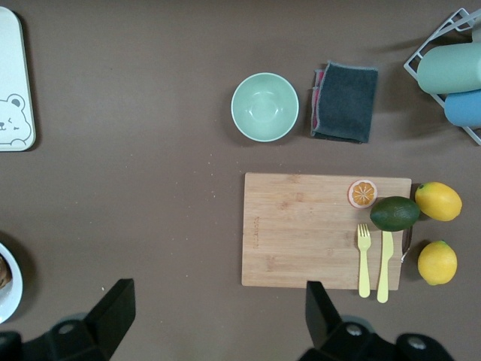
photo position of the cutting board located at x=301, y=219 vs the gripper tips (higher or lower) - Higher.
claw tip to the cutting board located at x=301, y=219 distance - 44.3 cm.
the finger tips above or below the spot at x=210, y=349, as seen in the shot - Above.
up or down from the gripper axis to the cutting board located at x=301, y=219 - Down.
